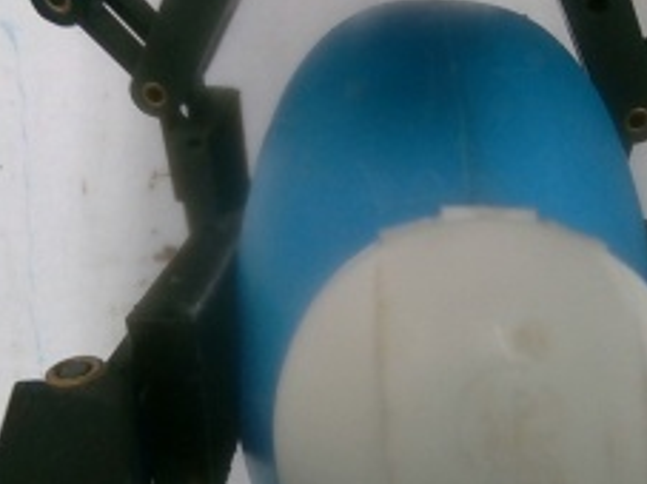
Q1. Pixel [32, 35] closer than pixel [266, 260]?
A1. No.

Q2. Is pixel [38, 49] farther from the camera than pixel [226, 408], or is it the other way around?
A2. pixel [38, 49]

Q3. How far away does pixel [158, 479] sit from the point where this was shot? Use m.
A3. 0.079

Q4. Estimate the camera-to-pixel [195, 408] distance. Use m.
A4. 0.076

